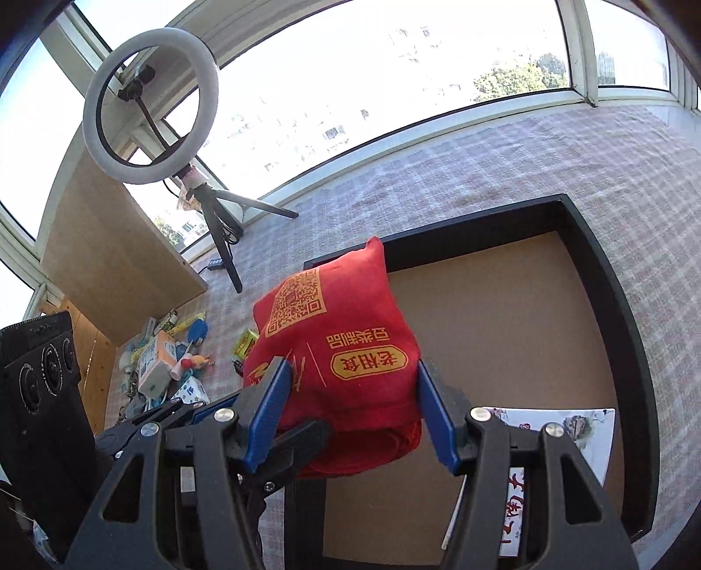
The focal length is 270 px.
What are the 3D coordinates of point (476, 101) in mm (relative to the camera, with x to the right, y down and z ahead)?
(251, -383, 400)

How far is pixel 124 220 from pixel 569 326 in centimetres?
68.9

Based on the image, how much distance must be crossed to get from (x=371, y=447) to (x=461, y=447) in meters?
0.061

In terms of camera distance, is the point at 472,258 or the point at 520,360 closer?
the point at 520,360

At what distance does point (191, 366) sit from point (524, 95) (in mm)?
822

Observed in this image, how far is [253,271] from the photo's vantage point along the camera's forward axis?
450 millimetres

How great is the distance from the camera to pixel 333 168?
19.07 inches

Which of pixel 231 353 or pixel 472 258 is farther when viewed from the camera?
pixel 231 353

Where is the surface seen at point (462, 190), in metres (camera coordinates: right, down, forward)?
(0.156, -0.143, 0.339)

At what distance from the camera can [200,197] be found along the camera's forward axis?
363 mm

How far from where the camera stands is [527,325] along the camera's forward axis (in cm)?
21.7

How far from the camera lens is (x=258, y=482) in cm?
7.8

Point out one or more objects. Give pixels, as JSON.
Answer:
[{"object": "white box", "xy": [594, 444]}]

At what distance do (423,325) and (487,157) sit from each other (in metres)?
0.301

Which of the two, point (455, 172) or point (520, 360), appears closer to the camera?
point (520, 360)

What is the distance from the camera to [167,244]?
1.399 ft

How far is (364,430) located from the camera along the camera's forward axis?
10.5 centimetres

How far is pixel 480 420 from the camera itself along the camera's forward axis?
7.1 centimetres
